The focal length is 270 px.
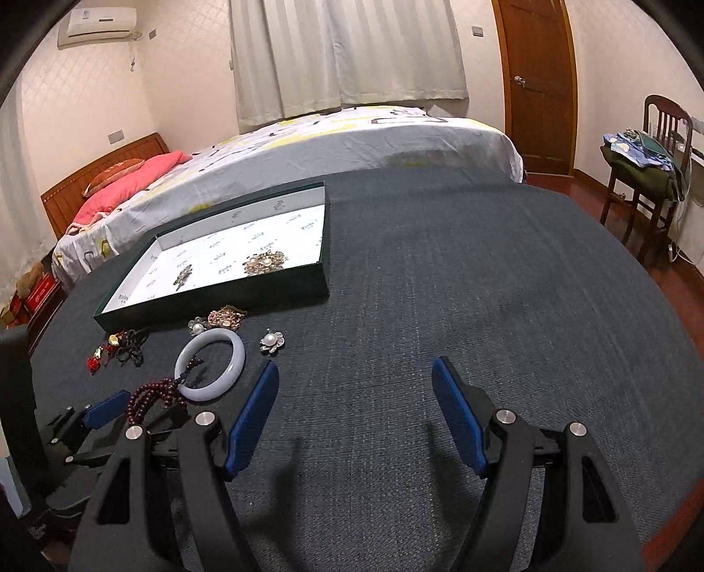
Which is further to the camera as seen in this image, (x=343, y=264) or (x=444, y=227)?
(x=444, y=227)

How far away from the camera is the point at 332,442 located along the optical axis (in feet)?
0.453

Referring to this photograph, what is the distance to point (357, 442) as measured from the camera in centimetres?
13.6

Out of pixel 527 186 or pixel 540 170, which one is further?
pixel 540 170

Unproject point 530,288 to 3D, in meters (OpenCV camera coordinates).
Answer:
(0.151, -0.006, 0.198)

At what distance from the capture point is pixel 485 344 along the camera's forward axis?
16.9 centimetres

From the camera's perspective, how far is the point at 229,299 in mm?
224

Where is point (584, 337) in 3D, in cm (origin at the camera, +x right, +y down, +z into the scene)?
(17.6, 3.2, 15.0)

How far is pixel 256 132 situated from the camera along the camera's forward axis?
1.459 m

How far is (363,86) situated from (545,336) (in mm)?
1927

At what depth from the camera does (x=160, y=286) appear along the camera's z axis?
30.2 cm

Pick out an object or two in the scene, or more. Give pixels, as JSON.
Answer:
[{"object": "chair", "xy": [651, 176]}]

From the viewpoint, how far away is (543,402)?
0.127m

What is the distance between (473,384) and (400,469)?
0.068 metres

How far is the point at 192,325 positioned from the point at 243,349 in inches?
2.63

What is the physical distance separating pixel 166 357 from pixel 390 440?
0.213 m

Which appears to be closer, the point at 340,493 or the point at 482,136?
the point at 340,493

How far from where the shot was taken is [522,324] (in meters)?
0.174
